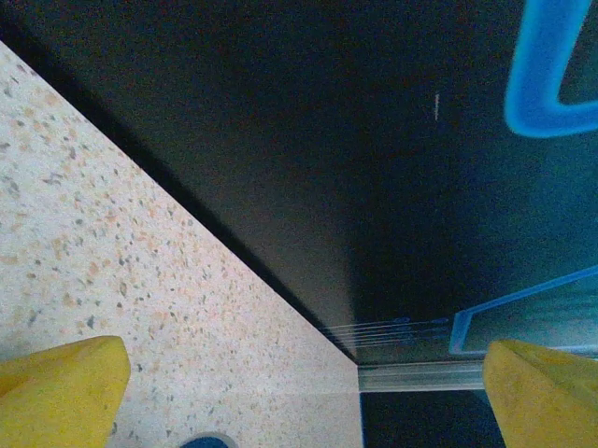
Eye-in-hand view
**Guess how far pixel 438,195 is from the lens. I need it in millimeters. Tell me briefly.**
It's 180 mm away.

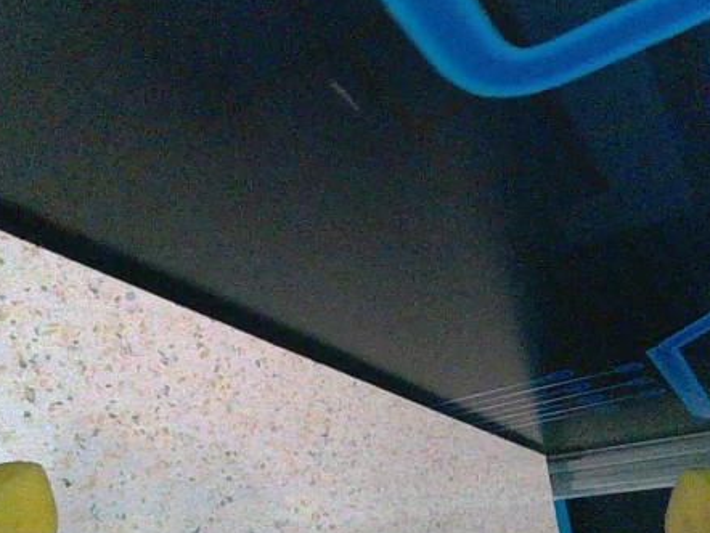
**Guess how far pixel 707,16 is from the lens. I need it in millimeters. Tell me briefly.**
It's 150 mm away.

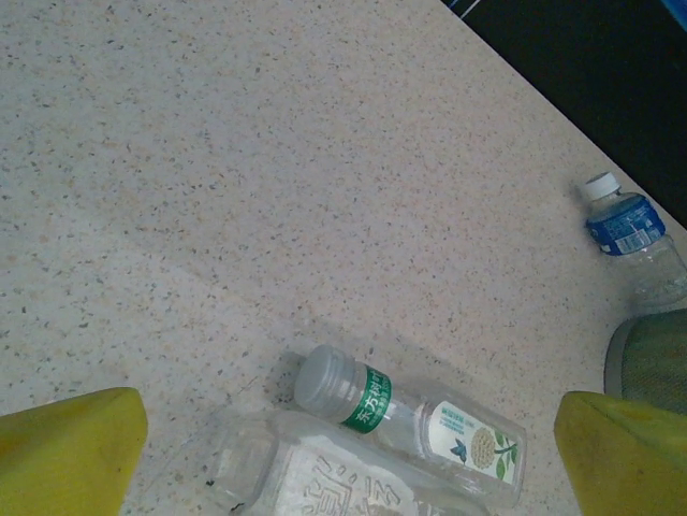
**Guess how far pixel 310,411 is from the lens. I need it in millimeters. Tell me briefly.**
It's 246 mm away.

